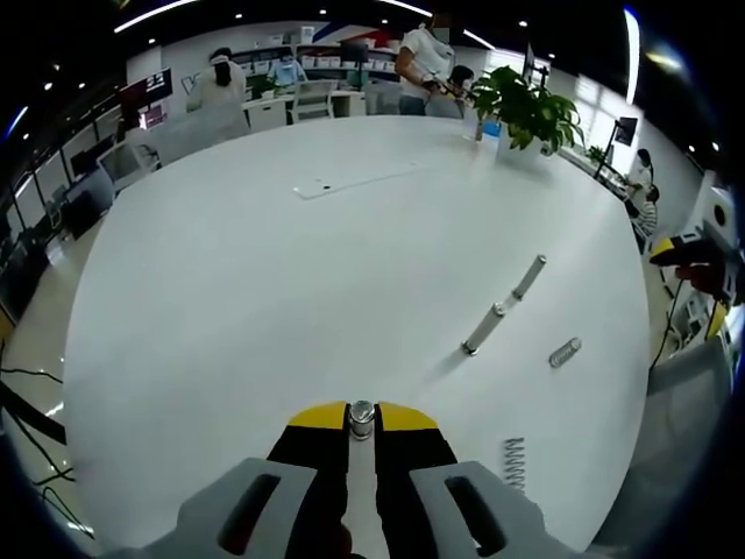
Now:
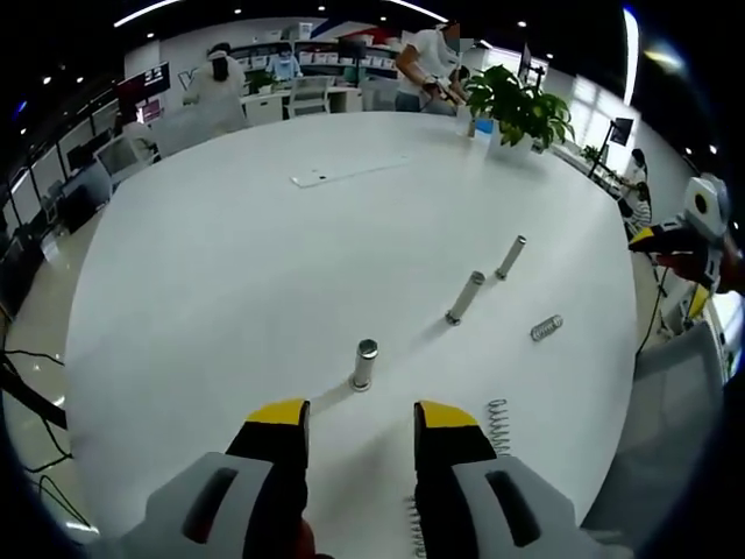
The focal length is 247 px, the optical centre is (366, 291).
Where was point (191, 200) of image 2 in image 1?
[189, 213]
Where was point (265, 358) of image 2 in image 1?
[268, 395]
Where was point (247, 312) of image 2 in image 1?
[247, 343]
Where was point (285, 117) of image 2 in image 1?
[289, 121]
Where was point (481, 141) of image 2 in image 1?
[489, 145]
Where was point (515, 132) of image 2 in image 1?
[524, 135]
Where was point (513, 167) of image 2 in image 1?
[522, 171]
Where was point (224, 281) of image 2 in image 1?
[222, 306]
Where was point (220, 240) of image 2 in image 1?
[218, 259]
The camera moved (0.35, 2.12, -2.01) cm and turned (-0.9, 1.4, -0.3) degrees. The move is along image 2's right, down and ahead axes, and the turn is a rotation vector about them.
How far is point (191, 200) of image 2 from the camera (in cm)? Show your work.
Match in image 1: (189, 213)
Lens distortion: too large to triangulate
Depth by eye: about 33.4 cm
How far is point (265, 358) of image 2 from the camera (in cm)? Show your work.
Match in image 1: (268, 395)
Lens distortion: too large to triangulate
Depth by eye: about 18.1 cm
